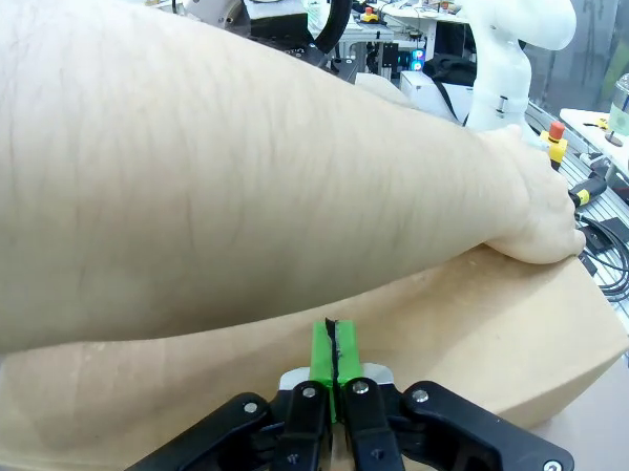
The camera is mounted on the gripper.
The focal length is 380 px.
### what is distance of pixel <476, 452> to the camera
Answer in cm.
Around 7.8 centimeters.

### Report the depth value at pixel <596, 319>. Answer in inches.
I'd estimate 6.9 inches.

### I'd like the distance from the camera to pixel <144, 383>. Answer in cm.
I'd say 14.6 centimeters.

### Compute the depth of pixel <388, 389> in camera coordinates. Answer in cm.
I'd estimate 10.5 centimeters.

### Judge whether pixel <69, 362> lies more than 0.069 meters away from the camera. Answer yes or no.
Yes

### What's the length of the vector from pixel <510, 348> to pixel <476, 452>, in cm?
That's roughly 10.6 centimeters.

